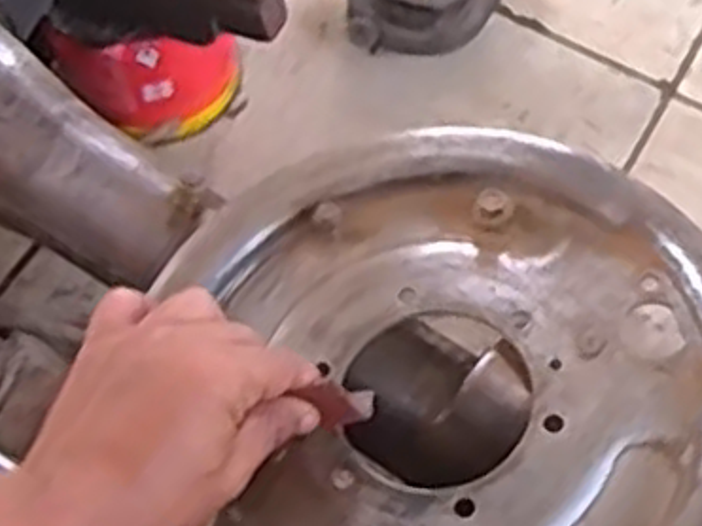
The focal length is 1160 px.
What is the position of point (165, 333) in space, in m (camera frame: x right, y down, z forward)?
(-0.074, 0.029, 0.469)

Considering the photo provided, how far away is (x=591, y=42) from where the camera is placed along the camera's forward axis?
1078 mm

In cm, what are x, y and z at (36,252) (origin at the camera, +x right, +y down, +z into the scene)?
(-25.7, -0.8, 97.7)

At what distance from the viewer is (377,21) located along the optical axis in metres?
1.05

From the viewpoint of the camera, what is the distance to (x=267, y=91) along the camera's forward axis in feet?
3.42

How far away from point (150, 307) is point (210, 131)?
54.4cm

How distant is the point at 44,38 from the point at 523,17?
1.425ft

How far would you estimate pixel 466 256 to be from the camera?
0.59 metres

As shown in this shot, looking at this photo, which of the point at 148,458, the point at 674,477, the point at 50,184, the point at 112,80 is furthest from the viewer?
the point at 112,80

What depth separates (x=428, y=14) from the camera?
3.421 ft

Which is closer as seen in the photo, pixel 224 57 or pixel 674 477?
pixel 674 477

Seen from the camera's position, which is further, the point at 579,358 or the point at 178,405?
the point at 579,358

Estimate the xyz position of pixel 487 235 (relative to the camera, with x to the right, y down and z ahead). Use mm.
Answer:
(69, -14, 589)

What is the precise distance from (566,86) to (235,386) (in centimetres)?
66.7

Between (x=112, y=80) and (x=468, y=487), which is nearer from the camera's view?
(x=468, y=487)

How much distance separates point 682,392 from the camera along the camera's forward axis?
1.714ft

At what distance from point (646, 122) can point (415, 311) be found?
0.54 metres

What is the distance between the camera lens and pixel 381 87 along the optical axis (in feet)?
3.43

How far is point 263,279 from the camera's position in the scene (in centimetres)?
59.2

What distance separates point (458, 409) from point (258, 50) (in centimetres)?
58.4

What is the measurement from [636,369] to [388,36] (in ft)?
1.90

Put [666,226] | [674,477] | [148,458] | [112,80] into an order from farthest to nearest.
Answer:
1. [112,80]
2. [666,226]
3. [674,477]
4. [148,458]

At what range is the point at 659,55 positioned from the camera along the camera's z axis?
3.500 ft
